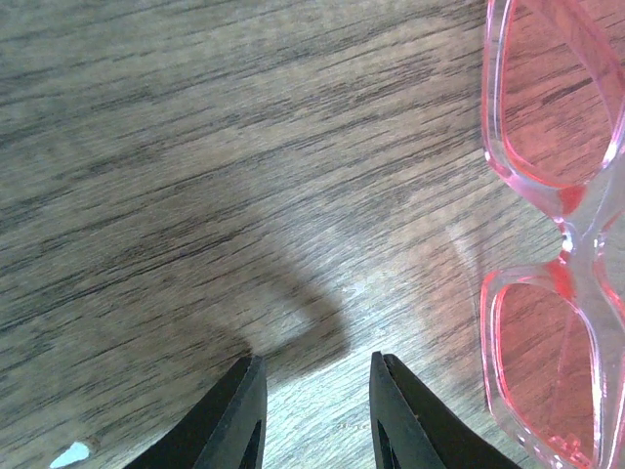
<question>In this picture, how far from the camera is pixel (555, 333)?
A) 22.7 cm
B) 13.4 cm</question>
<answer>B)</answer>
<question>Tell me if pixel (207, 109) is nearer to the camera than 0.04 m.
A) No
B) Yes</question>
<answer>A)</answer>
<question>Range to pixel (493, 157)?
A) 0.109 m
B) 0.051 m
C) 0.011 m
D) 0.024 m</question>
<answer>A)</answer>
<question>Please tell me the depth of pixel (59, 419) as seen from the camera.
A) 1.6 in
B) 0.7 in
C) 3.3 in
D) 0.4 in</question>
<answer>C)</answer>
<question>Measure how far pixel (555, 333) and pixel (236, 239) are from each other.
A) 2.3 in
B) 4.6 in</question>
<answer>B)</answer>
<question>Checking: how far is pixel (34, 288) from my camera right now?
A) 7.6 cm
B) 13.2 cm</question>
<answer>A)</answer>
